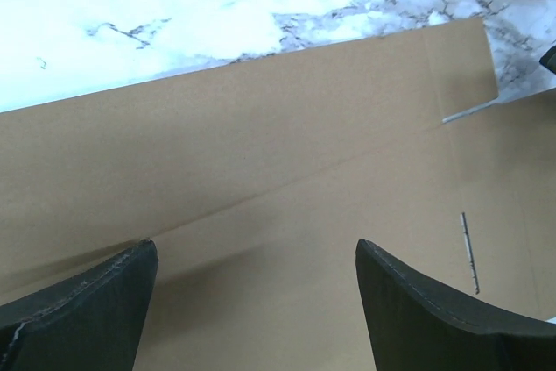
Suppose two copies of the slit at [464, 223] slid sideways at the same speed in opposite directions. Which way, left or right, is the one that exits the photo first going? Right
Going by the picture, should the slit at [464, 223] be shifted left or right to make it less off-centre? Left
